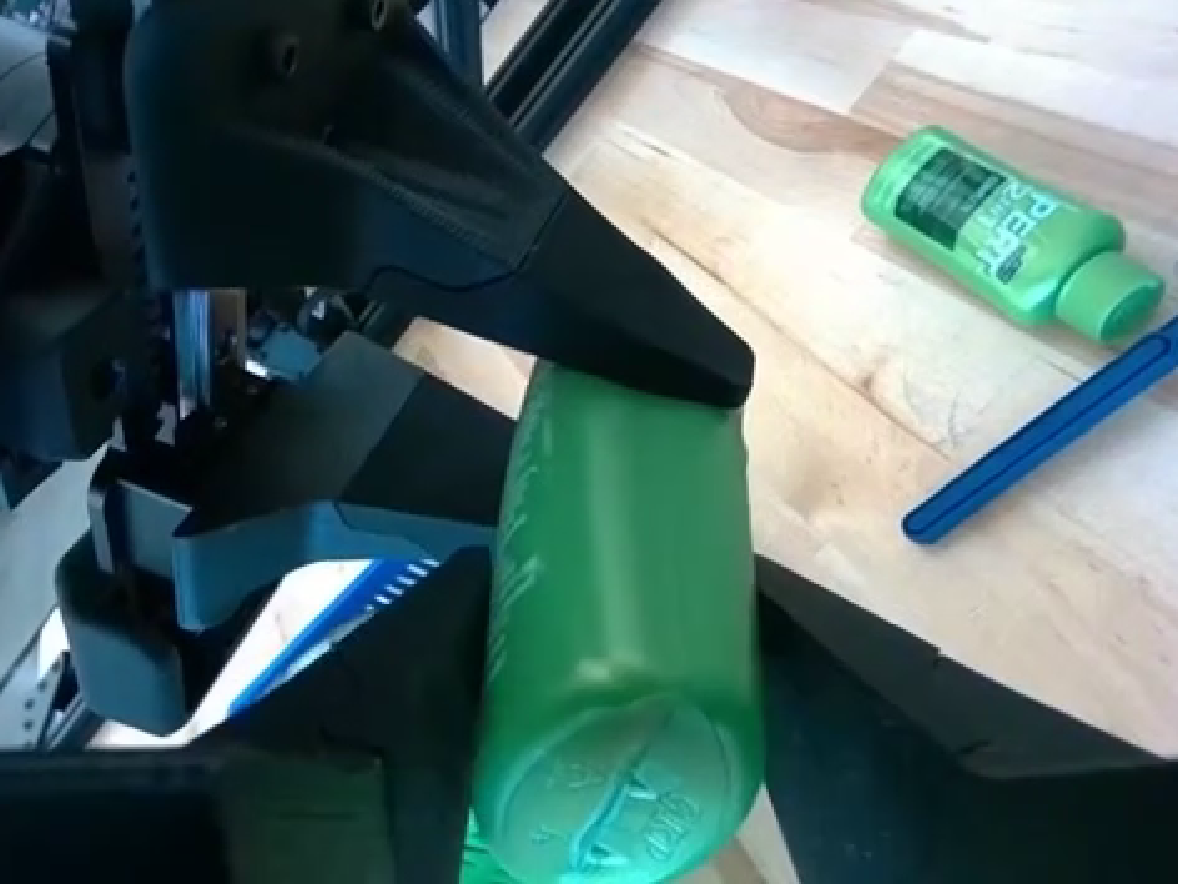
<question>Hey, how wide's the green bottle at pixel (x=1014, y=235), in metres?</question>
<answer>0.037 metres</answer>
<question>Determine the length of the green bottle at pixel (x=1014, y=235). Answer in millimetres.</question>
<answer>98 millimetres</answer>
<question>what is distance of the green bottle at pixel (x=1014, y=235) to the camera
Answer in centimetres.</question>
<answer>24.3 centimetres</answer>
